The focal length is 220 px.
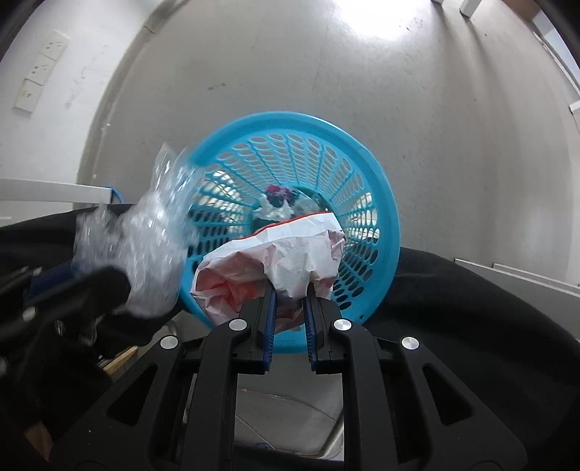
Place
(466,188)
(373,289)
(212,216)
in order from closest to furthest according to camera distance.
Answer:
(373,289) → (212,216) → (466,188)

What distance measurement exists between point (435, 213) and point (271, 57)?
0.581m

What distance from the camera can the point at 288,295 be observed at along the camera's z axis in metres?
0.104

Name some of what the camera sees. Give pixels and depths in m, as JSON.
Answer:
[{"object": "round blue plastic basket", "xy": [367, 174], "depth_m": 0.208}]

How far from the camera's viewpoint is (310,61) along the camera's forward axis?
0.453 metres

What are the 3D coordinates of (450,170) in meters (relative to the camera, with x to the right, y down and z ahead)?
(0.397, -0.150, 0.429)

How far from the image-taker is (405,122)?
0.437 m

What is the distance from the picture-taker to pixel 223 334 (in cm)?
7.2

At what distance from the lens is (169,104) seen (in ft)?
1.663

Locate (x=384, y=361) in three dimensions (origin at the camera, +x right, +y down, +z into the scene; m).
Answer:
(0.034, 0.046, 0.064)

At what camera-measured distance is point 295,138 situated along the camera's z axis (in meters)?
0.244

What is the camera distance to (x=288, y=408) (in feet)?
1.611

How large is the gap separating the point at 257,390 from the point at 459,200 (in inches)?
28.73

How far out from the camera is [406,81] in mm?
427

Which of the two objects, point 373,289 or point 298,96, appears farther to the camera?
point 298,96

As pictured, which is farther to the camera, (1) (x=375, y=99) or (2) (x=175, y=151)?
(2) (x=175, y=151)

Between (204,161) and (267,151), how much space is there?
0.285 feet

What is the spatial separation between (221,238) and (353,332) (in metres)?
0.315
